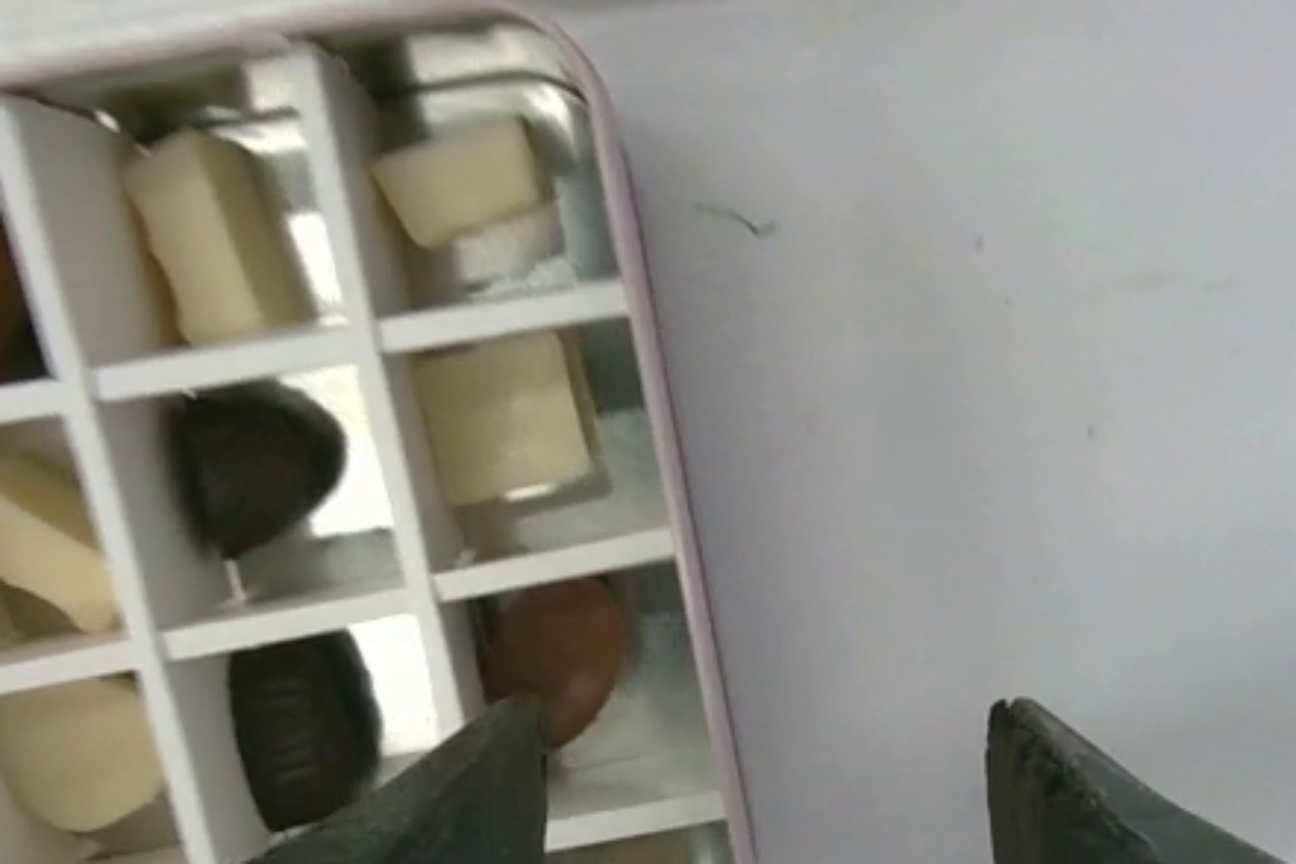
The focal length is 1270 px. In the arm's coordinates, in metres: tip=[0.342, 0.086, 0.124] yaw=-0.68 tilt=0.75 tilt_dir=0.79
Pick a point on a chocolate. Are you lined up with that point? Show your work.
Chocolate: at (301, 692)
Spot straight below the gripper: (713, 581)
Error right in the image ≈ -0.077 m
Error up in the image ≈ -0.016 m
Image right, in the arm's axes = (cos(yaw), sin(yaw)) = (cos(-0.68), sin(-0.68)) = (0.778, -0.629)
Image up, in the arm's axes = (-sin(yaw), cos(yaw)) = (0.629, 0.778)
Move = error right * image right + error up * image up = -0.077 * (0.778, -0.629) + (-0.016) * (0.629, 0.778) = (-0.070, 0.036) m
New position = tip + move = (0.342, 0.086) + (-0.070, 0.036) = (0.272, 0.122) m
Distance to move = sqrt((-0.070)^2 + 0.036^2) = 0.079 m
Lined up (within 0.02 m)? 0.079 >= 0.02, so no
